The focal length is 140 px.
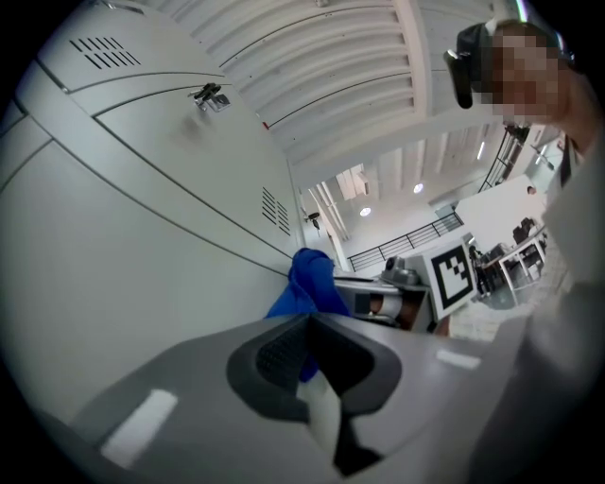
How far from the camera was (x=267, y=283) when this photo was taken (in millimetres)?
129

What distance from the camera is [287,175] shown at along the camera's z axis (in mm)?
370

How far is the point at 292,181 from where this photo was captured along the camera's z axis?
0.386 m

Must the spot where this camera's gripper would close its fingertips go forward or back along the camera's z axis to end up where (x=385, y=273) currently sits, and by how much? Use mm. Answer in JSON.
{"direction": "forward", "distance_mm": 67}

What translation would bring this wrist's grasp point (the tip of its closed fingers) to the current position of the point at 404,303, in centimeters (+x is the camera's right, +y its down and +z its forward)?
(8.9, 0.6, 0.5)

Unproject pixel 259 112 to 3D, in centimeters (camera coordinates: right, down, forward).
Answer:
(-40.6, -118.8, 100.2)

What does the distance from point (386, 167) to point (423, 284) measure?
16.669 feet

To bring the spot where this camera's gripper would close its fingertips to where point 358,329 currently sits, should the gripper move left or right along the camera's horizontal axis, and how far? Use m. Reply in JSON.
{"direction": "right", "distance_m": 0.025}

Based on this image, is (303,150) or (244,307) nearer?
(244,307)

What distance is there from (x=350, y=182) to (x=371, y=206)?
5.585 feet

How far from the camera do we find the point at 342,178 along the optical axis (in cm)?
416.0

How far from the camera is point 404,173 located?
3974 millimetres

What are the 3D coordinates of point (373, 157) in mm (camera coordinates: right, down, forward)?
(729, -890, 1267)

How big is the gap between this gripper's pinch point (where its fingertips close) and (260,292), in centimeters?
4.7

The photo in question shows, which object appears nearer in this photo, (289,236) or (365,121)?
(289,236)

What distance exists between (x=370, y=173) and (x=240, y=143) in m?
4.851

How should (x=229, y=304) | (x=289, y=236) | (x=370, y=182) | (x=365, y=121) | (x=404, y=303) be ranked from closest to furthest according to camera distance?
(x=229, y=304)
(x=404, y=303)
(x=289, y=236)
(x=365, y=121)
(x=370, y=182)

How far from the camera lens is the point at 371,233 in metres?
5.458

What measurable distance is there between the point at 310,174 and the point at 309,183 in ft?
0.361

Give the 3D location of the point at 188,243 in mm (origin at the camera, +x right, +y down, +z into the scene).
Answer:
(-70, 1, 73)

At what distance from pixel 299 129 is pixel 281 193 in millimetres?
1396

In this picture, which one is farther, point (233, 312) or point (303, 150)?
point (303, 150)

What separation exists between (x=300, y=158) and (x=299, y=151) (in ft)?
0.244

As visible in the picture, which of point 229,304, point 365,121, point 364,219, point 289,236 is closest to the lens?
point 229,304

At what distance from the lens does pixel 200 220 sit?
0.086 m

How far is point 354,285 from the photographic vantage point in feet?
0.428

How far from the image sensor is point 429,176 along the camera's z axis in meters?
3.930
